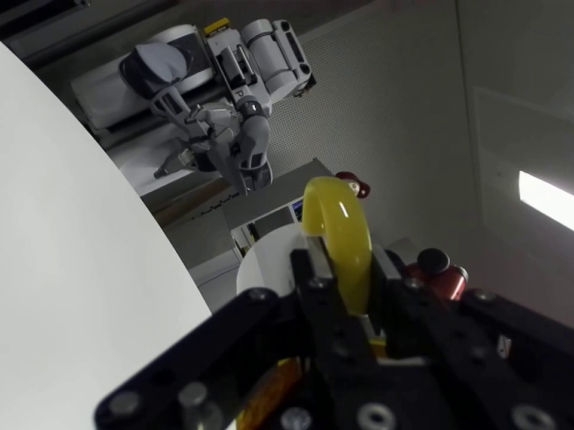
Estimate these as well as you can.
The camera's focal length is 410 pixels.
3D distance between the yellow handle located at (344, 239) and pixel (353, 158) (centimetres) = 286
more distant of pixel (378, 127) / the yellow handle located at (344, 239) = pixel (378, 127)
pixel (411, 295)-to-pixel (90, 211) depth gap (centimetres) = 37
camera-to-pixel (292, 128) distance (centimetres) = 279
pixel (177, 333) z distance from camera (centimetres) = 59
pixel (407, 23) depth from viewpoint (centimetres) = 273
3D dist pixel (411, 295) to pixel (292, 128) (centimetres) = 273
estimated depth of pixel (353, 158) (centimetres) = 295
